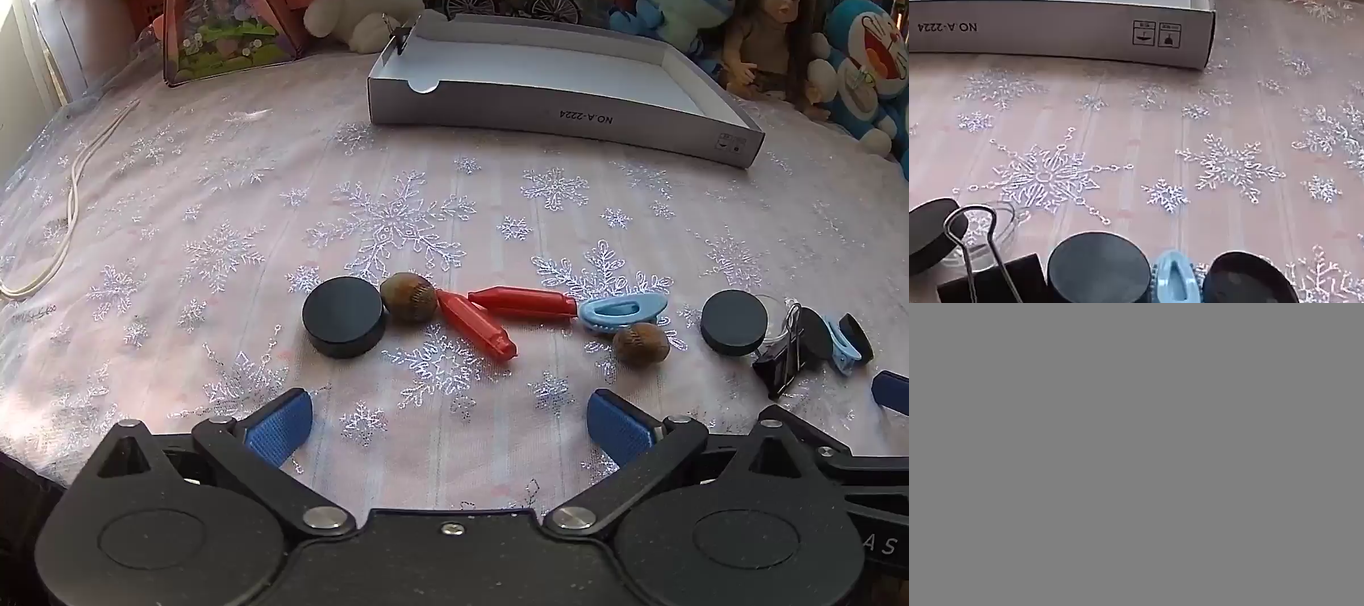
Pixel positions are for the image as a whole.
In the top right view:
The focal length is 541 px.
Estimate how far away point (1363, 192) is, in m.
0.223
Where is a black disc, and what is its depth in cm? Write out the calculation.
Pixel: (1098, 291)
Opposite edges: (1048, 283), (1149, 283)
Size in the image = 1149 - 1048 = 101 px
Actual size ≈ 3.2 cm
Distance = focal length * actual size / size in the image = 541 * 3.2 / 101 = 17.1 cm
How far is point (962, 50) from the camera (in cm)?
29.9
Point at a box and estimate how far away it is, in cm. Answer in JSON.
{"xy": [987, 27], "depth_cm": 28.8}
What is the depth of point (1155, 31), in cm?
28.1
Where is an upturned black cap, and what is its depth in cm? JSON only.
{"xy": [1251, 296], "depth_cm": 17.0}
